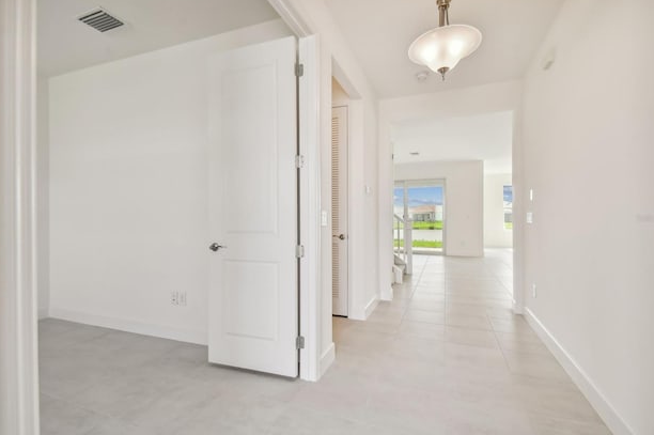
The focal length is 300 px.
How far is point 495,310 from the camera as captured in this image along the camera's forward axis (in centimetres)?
349

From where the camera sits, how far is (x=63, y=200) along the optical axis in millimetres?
3301

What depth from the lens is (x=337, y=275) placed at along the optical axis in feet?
11.0

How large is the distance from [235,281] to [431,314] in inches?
89.5

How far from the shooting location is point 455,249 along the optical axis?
28.0 ft

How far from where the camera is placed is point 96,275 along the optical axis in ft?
10.3

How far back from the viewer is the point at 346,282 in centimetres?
331

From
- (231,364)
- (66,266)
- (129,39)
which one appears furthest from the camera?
(66,266)

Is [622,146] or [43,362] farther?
[43,362]

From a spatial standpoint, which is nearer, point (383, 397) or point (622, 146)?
point (622, 146)

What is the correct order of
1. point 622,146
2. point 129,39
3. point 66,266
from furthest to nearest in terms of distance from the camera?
point 66,266 > point 129,39 > point 622,146

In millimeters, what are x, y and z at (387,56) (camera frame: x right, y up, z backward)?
(591, 1569, -2929)

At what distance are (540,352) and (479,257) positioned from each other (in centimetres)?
624

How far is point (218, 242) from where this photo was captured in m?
2.17

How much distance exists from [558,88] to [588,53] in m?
0.51

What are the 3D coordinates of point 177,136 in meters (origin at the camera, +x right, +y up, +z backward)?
(-1.35, 0.74, -2.77)

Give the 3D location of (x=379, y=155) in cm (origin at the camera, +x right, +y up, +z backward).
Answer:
(69, 81, -392)

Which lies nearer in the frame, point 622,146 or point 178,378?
point 622,146

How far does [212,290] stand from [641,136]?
8.38ft

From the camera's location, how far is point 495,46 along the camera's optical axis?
272 cm

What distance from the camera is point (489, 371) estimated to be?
2.11 meters

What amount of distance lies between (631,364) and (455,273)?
4.66 m

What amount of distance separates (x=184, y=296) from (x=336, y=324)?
147 centimetres
